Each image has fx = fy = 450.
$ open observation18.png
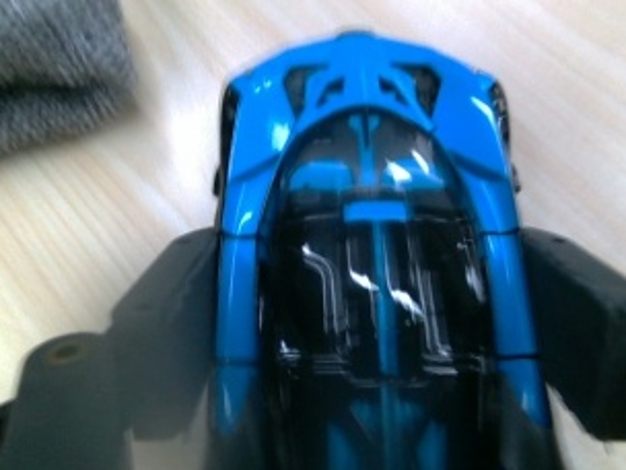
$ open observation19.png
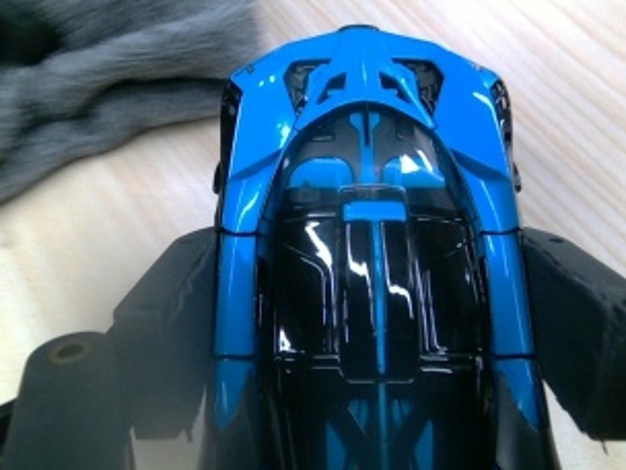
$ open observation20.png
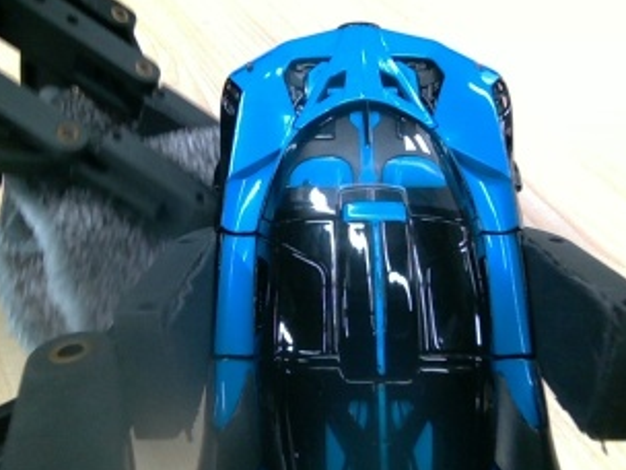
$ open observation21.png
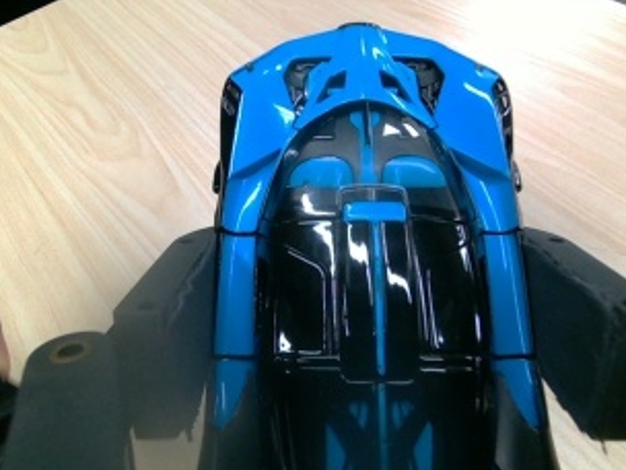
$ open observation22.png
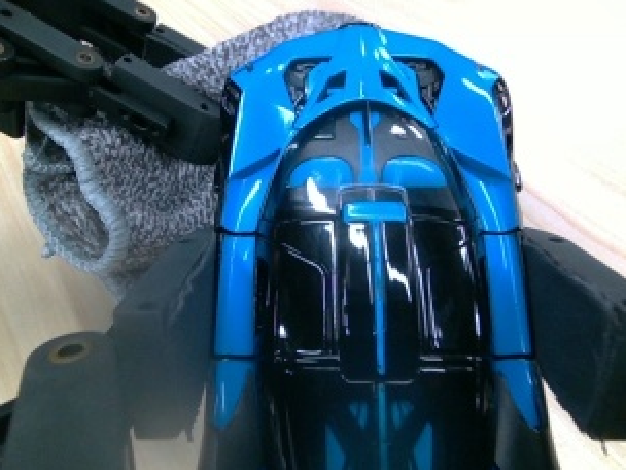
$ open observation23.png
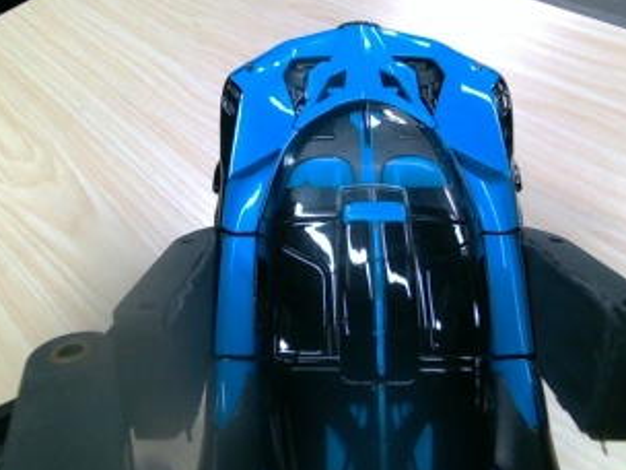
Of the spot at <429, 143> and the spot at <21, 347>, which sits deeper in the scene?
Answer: spot at <21, 347>
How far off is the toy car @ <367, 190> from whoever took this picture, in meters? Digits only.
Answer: 0.081
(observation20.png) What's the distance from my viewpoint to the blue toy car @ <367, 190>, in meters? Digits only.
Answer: 0.082
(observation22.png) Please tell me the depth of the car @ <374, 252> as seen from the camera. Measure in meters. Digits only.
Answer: 0.080
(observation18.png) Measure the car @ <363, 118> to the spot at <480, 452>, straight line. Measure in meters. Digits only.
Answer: 0.065
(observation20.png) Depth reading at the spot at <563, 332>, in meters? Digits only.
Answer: 0.072
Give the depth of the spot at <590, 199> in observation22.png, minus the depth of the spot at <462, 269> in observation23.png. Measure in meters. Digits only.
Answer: 0.158
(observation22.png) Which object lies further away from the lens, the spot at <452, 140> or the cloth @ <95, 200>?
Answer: cloth @ <95, 200>
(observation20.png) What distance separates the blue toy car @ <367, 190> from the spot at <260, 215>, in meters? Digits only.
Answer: 0.020
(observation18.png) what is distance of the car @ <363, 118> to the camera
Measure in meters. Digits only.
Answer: 0.089
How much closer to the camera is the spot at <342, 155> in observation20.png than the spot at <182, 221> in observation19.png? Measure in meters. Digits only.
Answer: 0.060
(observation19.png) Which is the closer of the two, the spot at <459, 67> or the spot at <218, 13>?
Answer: spot at <459, 67>
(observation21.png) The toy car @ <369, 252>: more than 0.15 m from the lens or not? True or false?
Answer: false
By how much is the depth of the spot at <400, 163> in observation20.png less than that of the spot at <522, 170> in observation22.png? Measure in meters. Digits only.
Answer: 0.169
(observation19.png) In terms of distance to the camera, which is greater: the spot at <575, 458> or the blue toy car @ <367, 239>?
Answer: spot at <575, 458>
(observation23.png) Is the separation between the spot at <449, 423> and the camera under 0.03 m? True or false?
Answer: false
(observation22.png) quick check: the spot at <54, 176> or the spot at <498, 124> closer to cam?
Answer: spot at <498, 124>
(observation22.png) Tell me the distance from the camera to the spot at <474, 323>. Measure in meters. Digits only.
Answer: 0.080
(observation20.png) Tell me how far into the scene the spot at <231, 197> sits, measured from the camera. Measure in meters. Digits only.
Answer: 0.085
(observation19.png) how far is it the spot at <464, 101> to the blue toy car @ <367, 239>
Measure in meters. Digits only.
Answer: 0.036
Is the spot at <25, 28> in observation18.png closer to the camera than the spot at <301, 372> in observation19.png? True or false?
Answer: false
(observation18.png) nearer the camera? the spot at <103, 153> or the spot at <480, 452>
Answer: spot at <480, 452>
